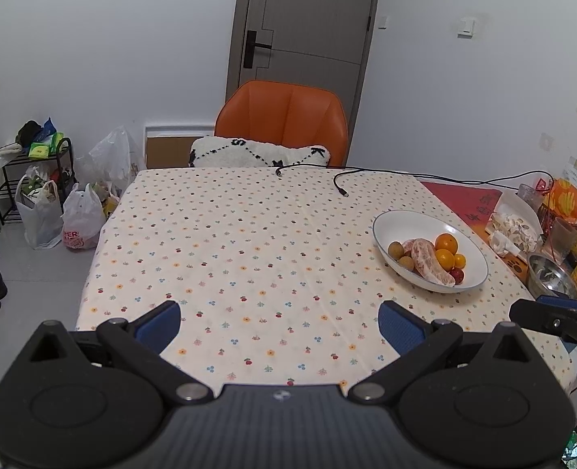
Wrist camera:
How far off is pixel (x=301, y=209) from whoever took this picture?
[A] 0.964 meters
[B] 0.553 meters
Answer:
[B]
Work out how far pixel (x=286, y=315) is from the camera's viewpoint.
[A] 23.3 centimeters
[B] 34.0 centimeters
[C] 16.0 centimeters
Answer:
[B]
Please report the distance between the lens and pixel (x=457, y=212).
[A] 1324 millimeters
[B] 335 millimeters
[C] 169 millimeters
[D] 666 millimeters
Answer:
[D]
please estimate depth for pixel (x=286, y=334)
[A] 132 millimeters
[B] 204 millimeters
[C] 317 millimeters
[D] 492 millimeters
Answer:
[C]
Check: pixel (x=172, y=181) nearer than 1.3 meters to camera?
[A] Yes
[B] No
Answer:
[A]
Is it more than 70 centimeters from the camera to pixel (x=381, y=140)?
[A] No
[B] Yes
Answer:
[B]
